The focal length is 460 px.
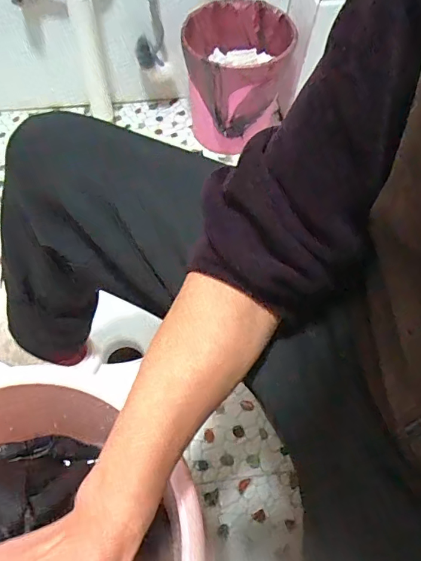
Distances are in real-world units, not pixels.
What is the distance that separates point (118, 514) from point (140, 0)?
1.04 metres

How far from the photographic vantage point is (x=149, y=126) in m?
1.09

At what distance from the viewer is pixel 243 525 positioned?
0.66 m

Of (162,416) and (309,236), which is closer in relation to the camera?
(309,236)

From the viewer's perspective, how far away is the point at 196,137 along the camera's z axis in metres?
1.04

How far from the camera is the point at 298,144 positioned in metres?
0.27

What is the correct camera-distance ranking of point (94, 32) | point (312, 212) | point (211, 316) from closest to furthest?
point (312, 212) < point (211, 316) < point (94, 32)

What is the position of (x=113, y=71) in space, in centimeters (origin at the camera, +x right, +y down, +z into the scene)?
(-26.1, -55.8, 122.0)

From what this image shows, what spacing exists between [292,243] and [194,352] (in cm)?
10.1

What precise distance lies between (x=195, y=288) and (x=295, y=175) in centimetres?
10.4

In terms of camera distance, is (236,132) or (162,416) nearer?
(162,416)

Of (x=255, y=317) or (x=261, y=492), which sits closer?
(x=255, y=317)

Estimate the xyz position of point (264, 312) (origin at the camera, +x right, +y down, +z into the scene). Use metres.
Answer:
(0.037, 0.023, 0.323)

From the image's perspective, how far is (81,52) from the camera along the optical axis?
3.587 feet

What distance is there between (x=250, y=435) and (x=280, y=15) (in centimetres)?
82.7

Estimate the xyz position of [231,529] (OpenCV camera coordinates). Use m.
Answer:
(0.030, 0.362, 0.658)

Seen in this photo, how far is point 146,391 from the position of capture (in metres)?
0.32

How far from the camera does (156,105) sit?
43.48 inches

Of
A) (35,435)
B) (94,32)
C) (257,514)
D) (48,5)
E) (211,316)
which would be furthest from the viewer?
(94,32)

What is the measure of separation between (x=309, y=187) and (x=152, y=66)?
84.7 cm

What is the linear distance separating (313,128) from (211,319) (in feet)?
0.44

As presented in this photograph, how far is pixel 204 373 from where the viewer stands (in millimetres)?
315

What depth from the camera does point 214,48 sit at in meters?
0.95
